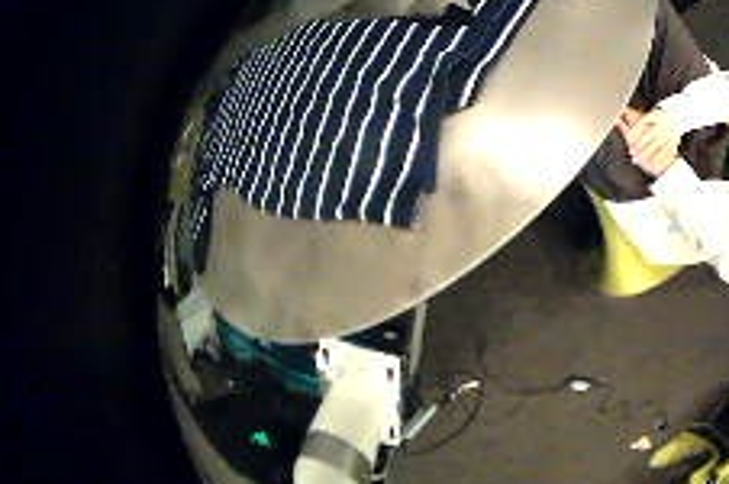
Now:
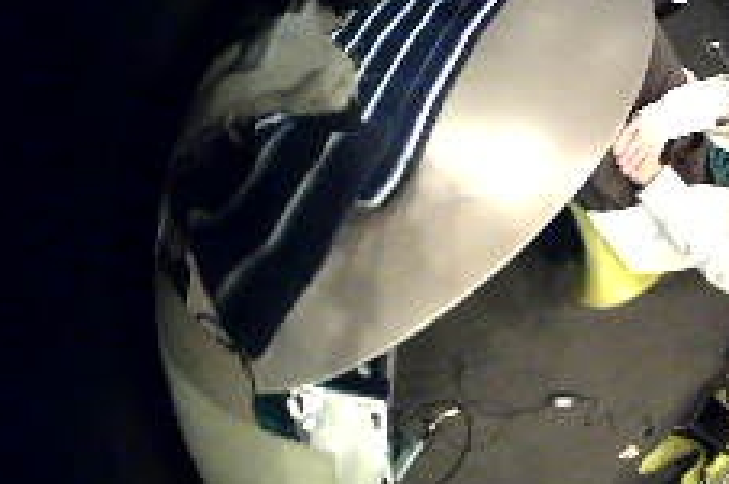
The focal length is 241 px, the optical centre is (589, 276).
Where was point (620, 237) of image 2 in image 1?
[636, 227]
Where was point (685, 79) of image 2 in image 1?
[708, 69]
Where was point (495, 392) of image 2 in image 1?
[514, 368]
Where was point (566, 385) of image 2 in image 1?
[584, 370]
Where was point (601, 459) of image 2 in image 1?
[612, 448]
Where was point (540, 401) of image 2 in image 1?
[557, 383]
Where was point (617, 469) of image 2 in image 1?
[628, 459]
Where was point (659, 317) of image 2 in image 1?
[683, 312]
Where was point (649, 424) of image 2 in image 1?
[664, 418]
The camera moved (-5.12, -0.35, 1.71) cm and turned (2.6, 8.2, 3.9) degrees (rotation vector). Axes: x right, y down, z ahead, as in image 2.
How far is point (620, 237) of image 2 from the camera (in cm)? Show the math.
Match in image 1: (636, 227)
Lens distortion: small
Without the rotation = (636, 227) rotated by (-2.6, -8.2, -3.9) degrees = (598, 237)
Parallax in x = 598 - 620 = -22 px
Pixels from centre = 598 - 589 = 9 px
Depth = (focal length * move right - pixels from centre * move ahead) / parallax = (241 * (-5.12) - 9 * 1.71) / (-22) = (-1233.92 - 15.39) / (-22) = -1249.31 / (-22) = 56.8 cm
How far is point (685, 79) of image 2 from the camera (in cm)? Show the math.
Match in image 1: (708, 69)
Lens distortion: too large to triangulate
Depth ~ 47.8 cm
